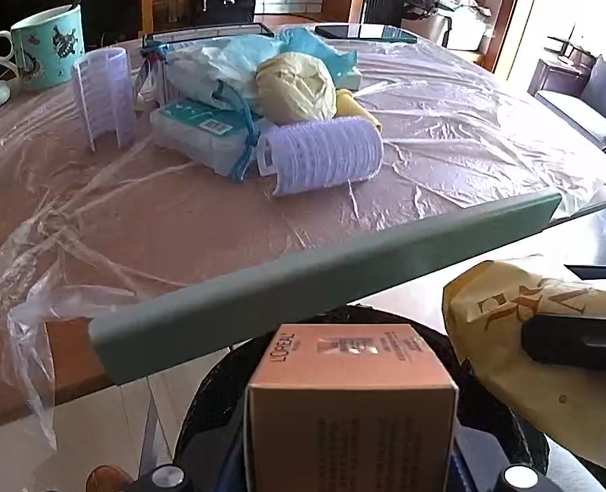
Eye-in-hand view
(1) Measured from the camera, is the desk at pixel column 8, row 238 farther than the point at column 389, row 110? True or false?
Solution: False
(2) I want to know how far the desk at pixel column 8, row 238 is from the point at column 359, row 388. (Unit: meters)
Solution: 0.230
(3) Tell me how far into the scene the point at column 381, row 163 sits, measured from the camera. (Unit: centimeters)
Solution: 25.7
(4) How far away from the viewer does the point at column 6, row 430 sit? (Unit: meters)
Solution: 0.133
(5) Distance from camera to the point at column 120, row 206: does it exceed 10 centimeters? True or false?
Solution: True
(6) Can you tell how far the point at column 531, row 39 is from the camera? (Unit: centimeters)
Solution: 154.9
